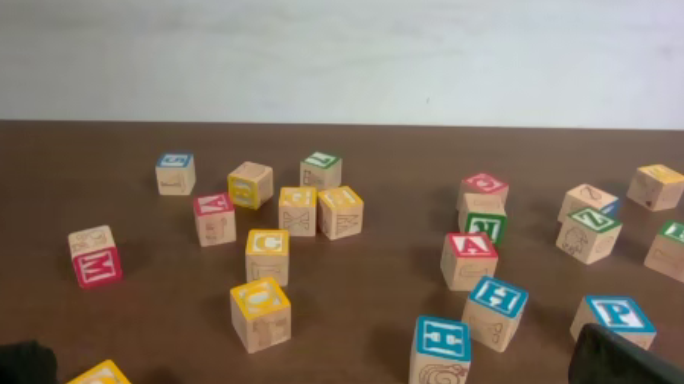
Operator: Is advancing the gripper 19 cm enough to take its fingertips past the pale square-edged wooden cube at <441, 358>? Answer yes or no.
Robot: yes
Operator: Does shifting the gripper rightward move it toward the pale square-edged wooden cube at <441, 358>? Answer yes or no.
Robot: yes
